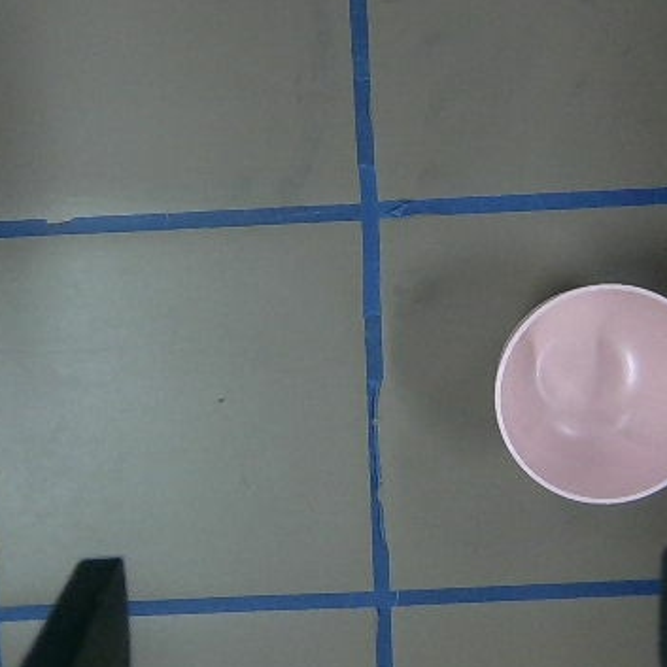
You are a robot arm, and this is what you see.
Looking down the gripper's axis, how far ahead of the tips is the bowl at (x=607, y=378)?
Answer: Approx. 36.3 centimetres.
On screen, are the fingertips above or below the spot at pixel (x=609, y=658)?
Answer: Above.
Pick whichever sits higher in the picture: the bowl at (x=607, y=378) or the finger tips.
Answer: The bowl at (x=607, y=378).
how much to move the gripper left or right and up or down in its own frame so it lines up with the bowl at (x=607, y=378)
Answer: Right by 15.5 centimetres, down by 5.2 centimetres.
